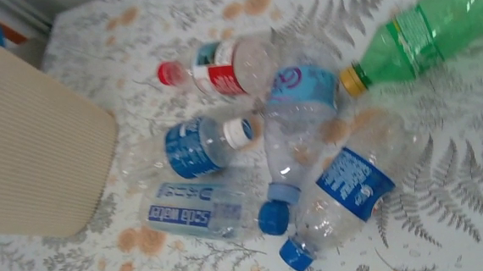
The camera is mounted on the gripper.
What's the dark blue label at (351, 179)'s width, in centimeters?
~4.9 cm
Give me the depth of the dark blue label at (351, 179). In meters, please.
~0.273 m
